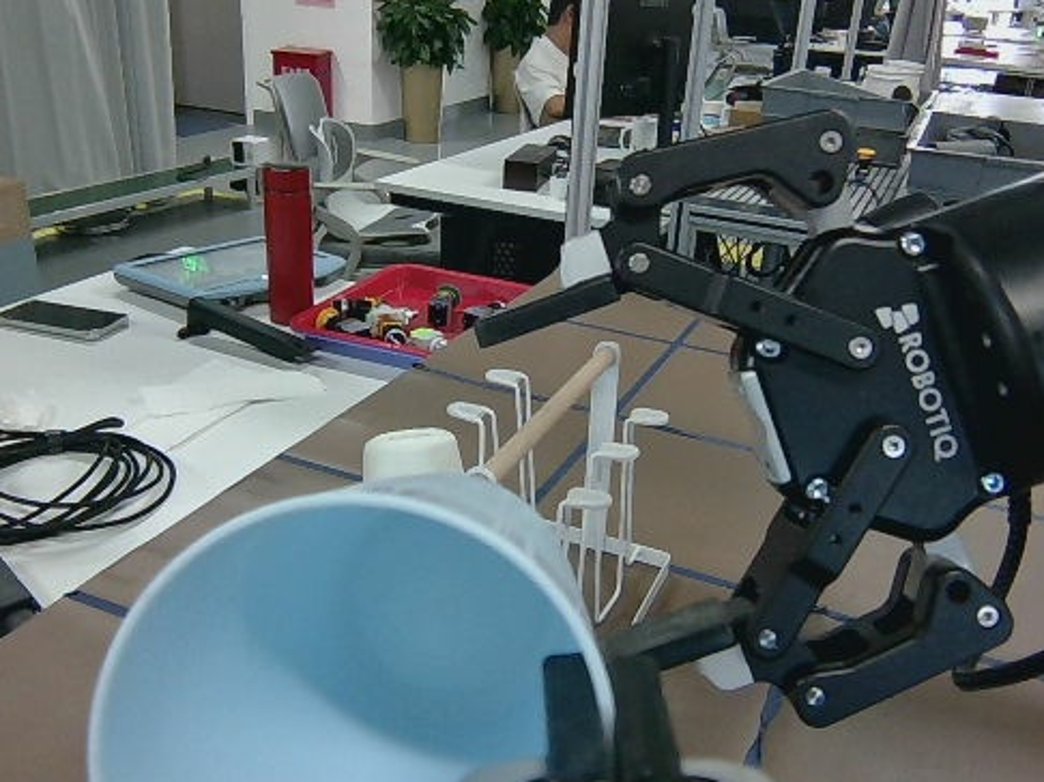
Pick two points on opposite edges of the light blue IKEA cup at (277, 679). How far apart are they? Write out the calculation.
Physical size ≈ 7.4 cm
Edges: (92, 712), (589, 625)
Apparent size = √((589 - 92)² + (712 - 625)²) = 505 px
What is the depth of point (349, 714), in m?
0.200
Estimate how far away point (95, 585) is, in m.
0.712
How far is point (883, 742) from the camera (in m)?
0.623
